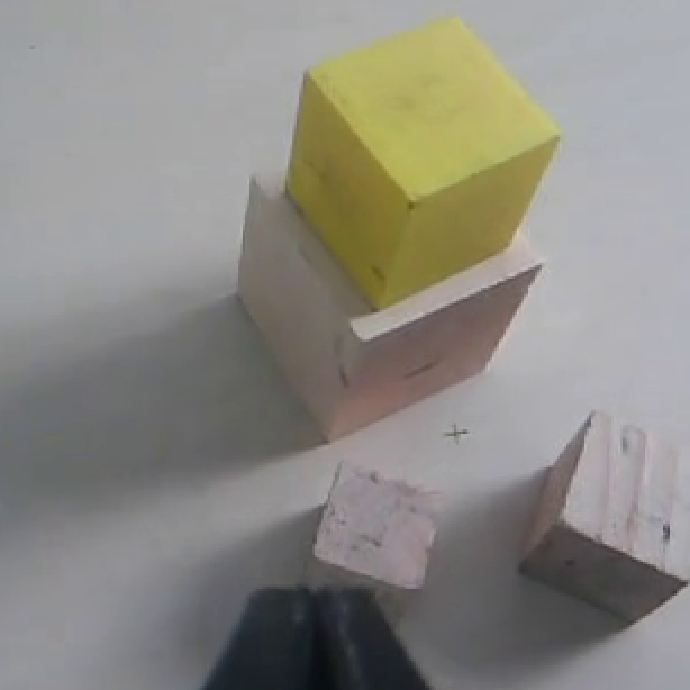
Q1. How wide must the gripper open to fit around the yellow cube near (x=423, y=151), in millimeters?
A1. 83 millimeters.

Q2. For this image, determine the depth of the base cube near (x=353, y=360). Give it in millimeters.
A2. 384 millimeters.

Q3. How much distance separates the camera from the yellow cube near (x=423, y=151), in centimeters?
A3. 33.8 centimeters.

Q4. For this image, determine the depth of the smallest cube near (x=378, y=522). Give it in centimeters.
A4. 38.3 centimeters.

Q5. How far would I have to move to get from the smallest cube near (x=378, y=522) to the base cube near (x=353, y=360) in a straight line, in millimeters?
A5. 57 millimeters.

